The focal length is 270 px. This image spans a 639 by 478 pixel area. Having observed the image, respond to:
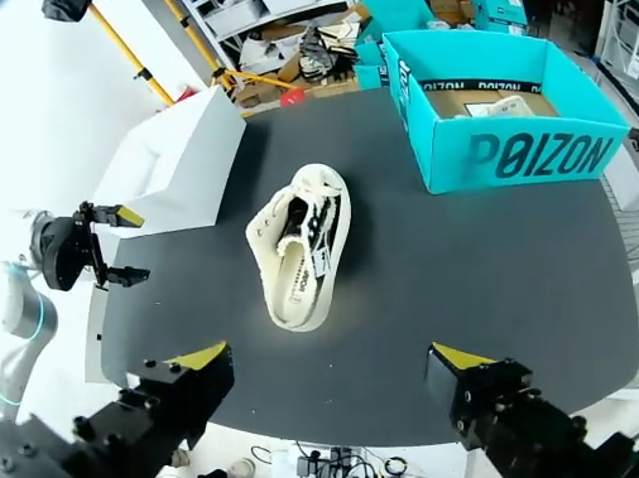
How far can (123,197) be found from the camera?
60.1 cm

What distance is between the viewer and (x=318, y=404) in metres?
0.313

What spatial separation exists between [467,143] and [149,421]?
0.370 metres

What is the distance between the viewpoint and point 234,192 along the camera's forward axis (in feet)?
1.708

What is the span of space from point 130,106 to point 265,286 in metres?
1.781

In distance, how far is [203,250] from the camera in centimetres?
48.2

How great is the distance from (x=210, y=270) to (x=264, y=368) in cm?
20.6

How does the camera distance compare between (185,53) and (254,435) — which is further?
(185,53)

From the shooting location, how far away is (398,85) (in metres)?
0.393

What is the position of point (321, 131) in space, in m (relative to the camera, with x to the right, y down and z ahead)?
(0.002, -0.223, 0.522)

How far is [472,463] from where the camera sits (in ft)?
2.080

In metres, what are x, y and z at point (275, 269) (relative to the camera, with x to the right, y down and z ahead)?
(-0.060, 0.041, 0.360)

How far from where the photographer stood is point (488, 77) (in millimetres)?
413

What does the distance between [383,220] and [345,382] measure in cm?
24.4

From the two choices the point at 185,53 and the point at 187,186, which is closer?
the point at 187,186

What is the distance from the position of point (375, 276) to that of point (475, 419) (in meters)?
0.308

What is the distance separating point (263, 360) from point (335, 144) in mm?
404

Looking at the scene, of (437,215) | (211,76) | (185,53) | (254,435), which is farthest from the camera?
(211,76)

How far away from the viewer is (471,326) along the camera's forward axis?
0.298 m

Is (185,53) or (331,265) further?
(185,53)

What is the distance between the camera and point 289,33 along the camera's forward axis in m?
1.791

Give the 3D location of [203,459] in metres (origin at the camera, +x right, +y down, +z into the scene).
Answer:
(-0.663, 1.195, 0.977)

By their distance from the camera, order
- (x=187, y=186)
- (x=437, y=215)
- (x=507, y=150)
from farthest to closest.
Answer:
1. (x=187, y=186)
2. (x=437, y=215)
3. (x=507, y=150)
